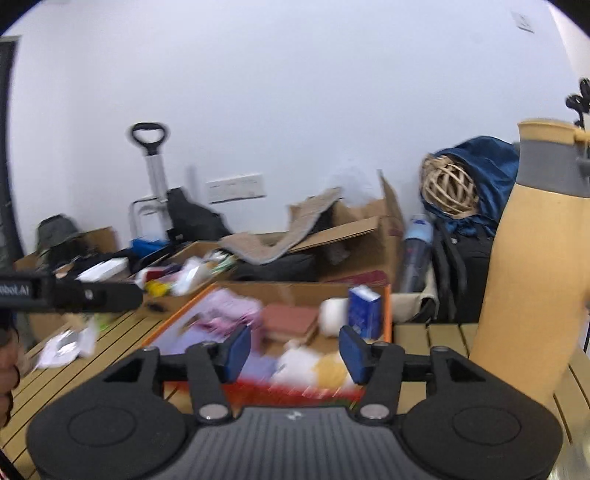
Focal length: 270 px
Camera distance of the point at (193,265), in centimeters? -> approximately 52.3 centimetres
Along the camera's viewing axis, how much farther is the point at (256,125) than the point at (343,446), in centimeters? -> approximately 89.0 centimetres
What's farther from the viewpoint: the point at (251,168) or the point at (428,127)? -> the point at (251,168)
From the camera, how far is the point at (464,110), in centimeters? -> approximately 70.0 centimetres
Please determine how far apart the point at (343,446) and the point at (193,265) are. Answer in centimeters. -> approximately 52.4 centimetres
